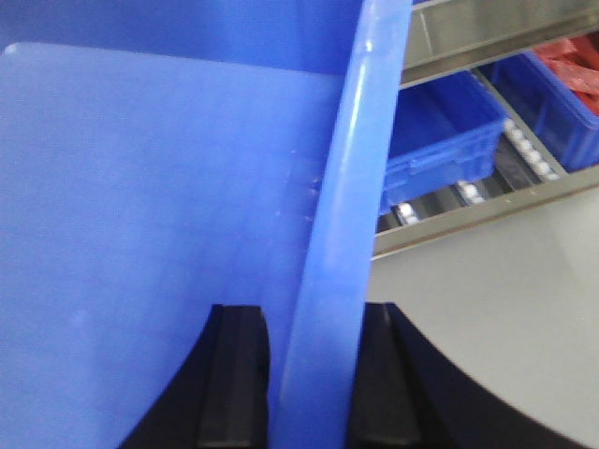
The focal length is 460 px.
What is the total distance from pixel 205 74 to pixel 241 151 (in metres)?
0.070

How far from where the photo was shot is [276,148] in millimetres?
292

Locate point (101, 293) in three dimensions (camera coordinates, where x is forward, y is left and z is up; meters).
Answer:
(0.264, 0.113, -0.049)

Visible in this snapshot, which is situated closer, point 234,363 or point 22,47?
point 234,363

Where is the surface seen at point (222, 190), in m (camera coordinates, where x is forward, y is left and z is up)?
(0.287, 0.048, 0.011)

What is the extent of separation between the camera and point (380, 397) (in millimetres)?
83

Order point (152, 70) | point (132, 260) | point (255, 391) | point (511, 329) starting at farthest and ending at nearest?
point (511, 329), point (152, 70), point (132, 260), point (255, 391)

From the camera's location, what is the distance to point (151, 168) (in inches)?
11.98

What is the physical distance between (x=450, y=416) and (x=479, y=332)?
1.041 m

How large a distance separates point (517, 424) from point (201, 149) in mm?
267

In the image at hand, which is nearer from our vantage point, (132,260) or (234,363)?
(234,363)

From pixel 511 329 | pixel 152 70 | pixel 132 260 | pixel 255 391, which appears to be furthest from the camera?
pixel 511 329

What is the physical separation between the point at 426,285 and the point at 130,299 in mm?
932

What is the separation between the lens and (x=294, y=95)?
0.313 meters

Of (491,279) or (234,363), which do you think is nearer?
(234,363)

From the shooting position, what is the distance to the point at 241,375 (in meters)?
0.086

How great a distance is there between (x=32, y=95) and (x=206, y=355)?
31.6cm

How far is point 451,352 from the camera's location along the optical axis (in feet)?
3.516

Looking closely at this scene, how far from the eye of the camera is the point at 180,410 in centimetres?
7.6

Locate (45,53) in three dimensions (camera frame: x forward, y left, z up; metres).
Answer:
(0.350, 0.192, 0.117)

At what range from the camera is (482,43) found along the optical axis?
0.498 meters

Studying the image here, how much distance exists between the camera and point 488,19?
469 millimetres

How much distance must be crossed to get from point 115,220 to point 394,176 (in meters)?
0.786
